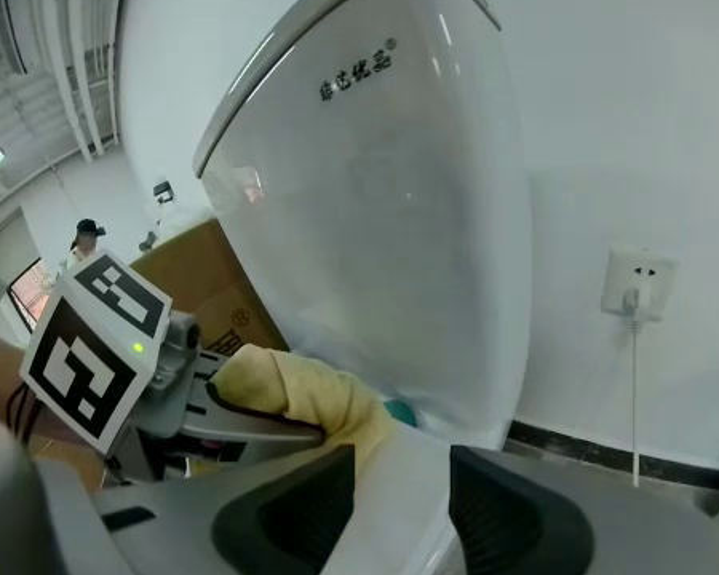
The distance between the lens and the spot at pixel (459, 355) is 149 millimeters.
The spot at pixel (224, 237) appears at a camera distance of 438 millimeters.
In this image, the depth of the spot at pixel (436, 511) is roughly 104 millimeters.
